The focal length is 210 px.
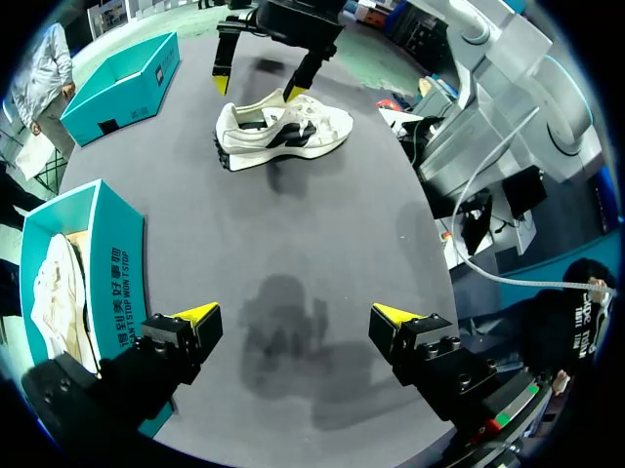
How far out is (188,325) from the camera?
0.069 metres

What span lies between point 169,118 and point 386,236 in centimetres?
57.1

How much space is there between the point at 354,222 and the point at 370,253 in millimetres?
64

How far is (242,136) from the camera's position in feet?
0.974

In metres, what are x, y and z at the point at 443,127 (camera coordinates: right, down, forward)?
(0.581, -0.449, 0.642)

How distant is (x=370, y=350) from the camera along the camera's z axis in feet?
1.027

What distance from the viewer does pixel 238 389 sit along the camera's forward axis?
250 millimetres

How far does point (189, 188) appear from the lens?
1.088 feet

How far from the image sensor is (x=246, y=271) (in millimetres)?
313

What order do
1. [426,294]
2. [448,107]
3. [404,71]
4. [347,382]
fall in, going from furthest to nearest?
[404,71] → [448,107] → [426,294] → [347,382]

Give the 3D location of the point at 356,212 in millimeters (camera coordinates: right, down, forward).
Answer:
(98, -41, 387)

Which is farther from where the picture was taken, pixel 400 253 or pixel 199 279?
pixel 400 253

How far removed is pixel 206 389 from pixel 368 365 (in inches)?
11.17

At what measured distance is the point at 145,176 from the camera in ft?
1.034

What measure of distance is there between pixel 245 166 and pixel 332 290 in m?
0.271

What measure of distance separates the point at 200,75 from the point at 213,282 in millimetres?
604

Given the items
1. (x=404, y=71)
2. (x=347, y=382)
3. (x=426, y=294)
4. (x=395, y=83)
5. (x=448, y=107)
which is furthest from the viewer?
(x=404, y=71)

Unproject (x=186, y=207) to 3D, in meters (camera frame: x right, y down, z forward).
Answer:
(-0.212, -0.047, 0.320)

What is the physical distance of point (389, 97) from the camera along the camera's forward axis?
1876 mm

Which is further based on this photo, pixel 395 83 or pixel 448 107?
pixel 395 83

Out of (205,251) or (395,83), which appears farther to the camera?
(395,83)

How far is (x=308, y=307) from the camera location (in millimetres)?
316

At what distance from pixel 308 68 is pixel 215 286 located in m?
0.338
